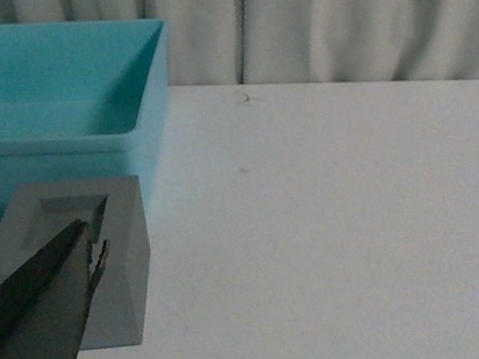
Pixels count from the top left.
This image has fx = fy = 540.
Tell me whether the square-recess cube at x=82, y=259 sits left of the fingers. (yes/no) Answer: Yes.
